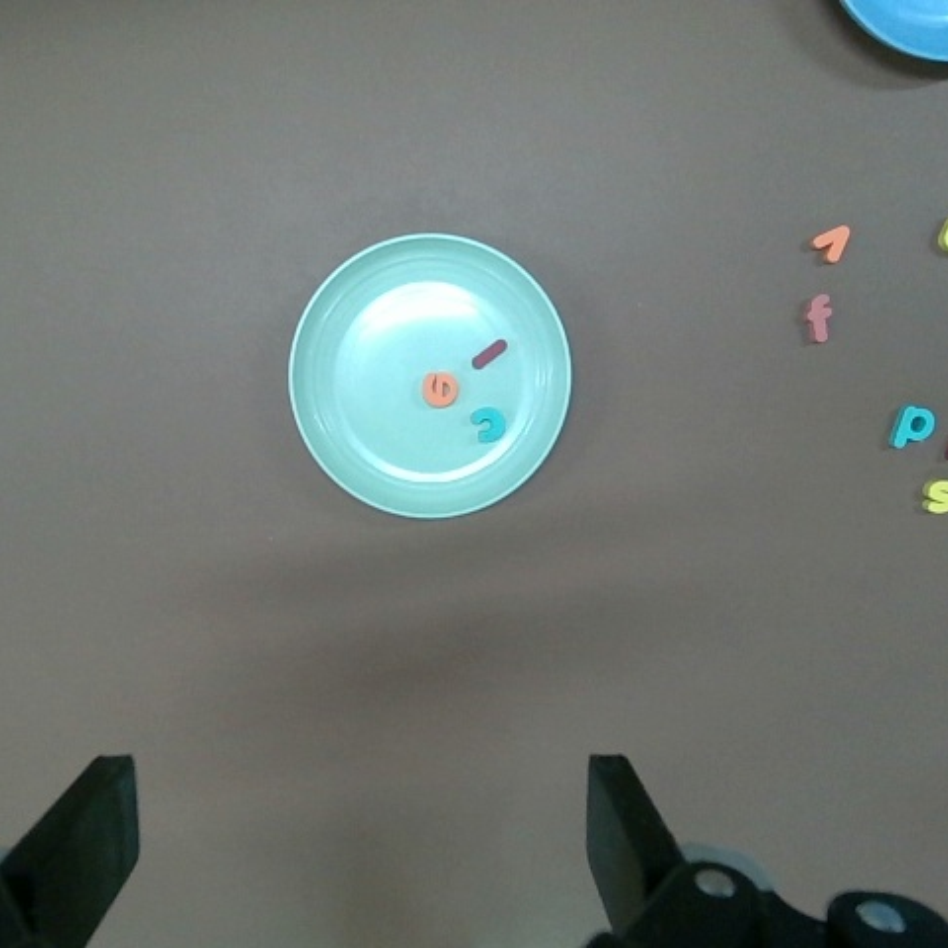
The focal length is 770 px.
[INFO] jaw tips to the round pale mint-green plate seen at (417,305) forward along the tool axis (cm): 40
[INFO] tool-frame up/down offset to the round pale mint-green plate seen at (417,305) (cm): 15 up
